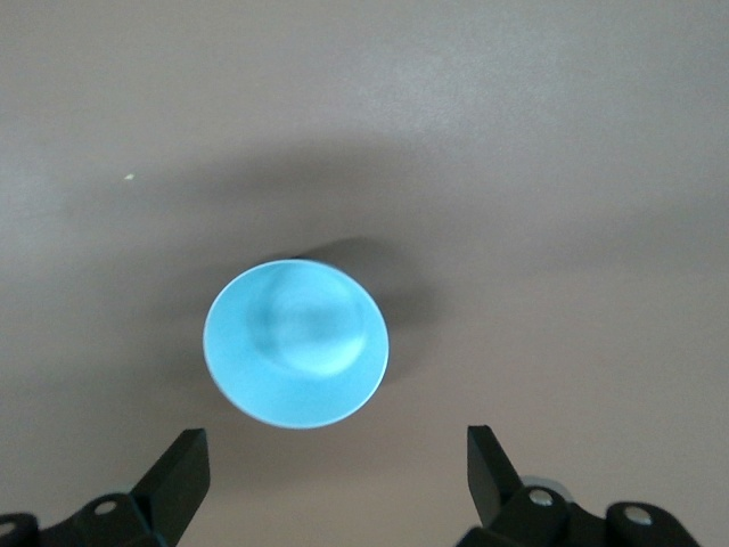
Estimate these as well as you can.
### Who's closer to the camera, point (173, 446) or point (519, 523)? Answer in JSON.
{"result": "point (519, 523)"}

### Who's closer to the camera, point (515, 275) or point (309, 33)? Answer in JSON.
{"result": "point (309, 33)"}

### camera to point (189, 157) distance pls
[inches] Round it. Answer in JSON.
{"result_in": 12}

